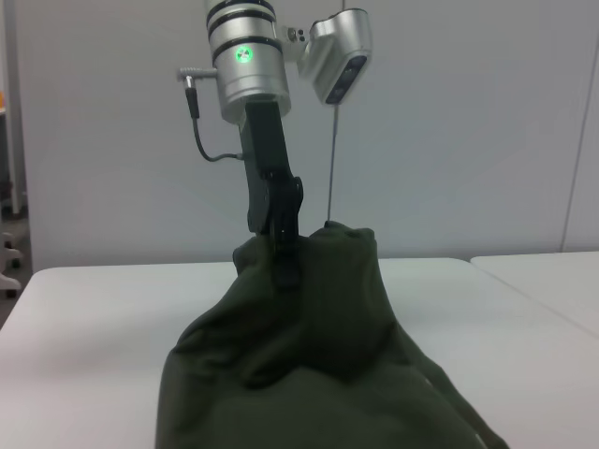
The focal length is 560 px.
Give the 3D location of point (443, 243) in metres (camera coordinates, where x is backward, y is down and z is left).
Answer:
(-0.869, 0.027, -0.212)

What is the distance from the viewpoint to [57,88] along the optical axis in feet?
2.26

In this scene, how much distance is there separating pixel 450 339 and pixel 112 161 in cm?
46.4

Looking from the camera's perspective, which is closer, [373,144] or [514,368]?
[514,368]

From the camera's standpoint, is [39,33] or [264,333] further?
[39,33]

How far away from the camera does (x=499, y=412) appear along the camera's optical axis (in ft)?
1.46

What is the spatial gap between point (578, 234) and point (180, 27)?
26.87 inches

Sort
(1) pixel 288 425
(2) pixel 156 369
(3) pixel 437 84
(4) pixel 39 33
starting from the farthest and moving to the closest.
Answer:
1. (3) pixel 437 84
2. (4) pixel 39 33
3. (2) pixel 156 369
4. (1) pixel 288 425

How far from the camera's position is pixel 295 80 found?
29.46 inches

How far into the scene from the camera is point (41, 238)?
73.7cm

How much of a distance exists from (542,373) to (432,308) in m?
0.16

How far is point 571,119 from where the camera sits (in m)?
0.86

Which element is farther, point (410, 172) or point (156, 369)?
point (410, 172)

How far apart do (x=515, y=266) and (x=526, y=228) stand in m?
0.10

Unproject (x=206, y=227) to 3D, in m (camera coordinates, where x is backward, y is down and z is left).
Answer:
(-0.778, 0.002, 0.135)

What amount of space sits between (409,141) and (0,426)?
23.95 inches

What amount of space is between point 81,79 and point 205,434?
49.8cm

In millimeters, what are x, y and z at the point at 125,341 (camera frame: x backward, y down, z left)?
(-526, 107, 165)

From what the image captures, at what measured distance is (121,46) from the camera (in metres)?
0.69

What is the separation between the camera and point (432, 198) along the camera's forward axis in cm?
84.4

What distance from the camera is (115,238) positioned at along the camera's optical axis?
2.477ft

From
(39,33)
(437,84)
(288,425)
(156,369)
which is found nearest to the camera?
(288,425)

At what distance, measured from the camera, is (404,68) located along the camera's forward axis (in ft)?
2.55
